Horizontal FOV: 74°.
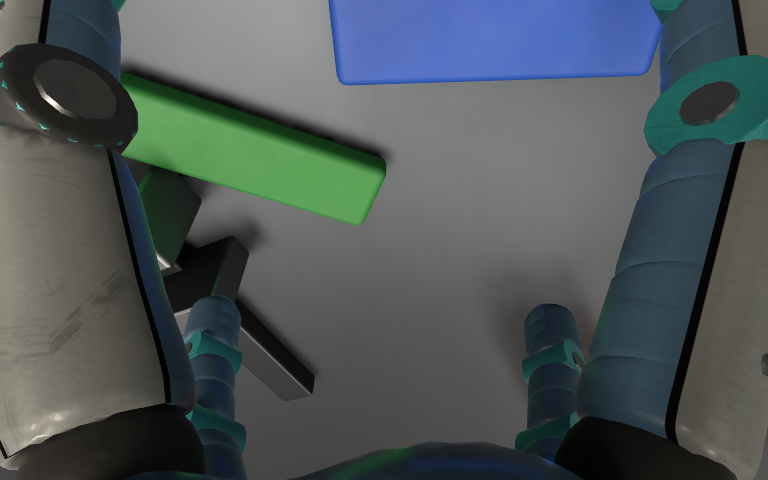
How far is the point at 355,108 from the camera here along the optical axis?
10.90 inches

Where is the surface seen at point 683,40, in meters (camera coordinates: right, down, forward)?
(0.040, -0.027, 0.068)

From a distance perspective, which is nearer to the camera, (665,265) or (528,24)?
(665,265)

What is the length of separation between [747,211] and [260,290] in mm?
354

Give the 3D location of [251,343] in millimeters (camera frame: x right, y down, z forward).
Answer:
(-101, 79, 389)

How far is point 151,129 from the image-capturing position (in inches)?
10.52

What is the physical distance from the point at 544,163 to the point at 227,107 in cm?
18.0

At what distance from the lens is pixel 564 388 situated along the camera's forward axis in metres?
0.128

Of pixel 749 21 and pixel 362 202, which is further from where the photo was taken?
pixel 362 202

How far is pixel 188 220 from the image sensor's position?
0.301 metres

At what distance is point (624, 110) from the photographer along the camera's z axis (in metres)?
0.275

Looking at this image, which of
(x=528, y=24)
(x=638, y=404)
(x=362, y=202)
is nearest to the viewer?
(x=638, y=404)

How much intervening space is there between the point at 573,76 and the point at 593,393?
227 mm

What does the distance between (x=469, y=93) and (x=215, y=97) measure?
135 millimetres

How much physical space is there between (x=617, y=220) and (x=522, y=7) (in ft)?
0.534

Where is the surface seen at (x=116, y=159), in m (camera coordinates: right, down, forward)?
(-0.031, -0.009, 0.058)

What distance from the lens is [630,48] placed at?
0.234 m

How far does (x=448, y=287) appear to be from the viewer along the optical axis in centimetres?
37.2

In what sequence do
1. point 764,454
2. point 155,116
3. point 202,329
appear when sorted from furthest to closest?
point 764,454 → point 155,116 → point 202,329

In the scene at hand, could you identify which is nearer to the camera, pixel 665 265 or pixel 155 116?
pixel 665 265

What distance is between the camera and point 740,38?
62 millimetres

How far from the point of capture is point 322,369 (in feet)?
1.467

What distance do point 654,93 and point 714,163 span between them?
0.249m
